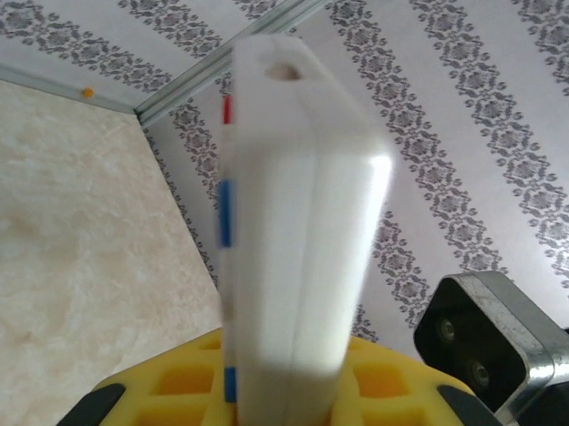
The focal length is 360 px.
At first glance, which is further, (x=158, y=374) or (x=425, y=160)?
(x=425, y=160)

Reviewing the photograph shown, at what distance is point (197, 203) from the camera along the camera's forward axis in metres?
0.806

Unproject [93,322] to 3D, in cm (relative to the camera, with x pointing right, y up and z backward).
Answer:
(-24.0, -13.8, -44.1)

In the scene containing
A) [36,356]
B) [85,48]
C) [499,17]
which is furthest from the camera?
[499,17]

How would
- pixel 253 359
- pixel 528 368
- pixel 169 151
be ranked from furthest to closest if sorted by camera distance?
1. pixel 169 151
2. pixel 528 368
3. pixel 253 359

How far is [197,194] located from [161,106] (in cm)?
21.1

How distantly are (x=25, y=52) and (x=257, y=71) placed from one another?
2.078ft

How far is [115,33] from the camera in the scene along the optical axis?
1.868 feet

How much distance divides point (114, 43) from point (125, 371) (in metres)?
0.661

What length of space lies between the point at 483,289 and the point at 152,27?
2.126 feet

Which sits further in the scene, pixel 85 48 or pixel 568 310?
pixel 568 310

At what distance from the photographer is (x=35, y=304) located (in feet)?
1.266

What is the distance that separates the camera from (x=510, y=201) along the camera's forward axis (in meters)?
0.638

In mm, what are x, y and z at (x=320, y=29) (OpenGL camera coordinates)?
(71, 361, -706)

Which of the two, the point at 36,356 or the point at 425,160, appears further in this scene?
the point at 425,160

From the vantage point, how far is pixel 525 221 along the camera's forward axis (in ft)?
2.081

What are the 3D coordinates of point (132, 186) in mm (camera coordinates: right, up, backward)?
(-272, 48, -635)

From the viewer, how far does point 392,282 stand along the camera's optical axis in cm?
70.4

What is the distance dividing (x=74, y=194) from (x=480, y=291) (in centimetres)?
53.4

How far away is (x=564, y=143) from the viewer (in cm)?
61.0

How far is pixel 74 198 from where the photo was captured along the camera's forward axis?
504 millimetres

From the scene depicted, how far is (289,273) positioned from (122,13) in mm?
635

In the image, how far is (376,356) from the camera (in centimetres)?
7.3
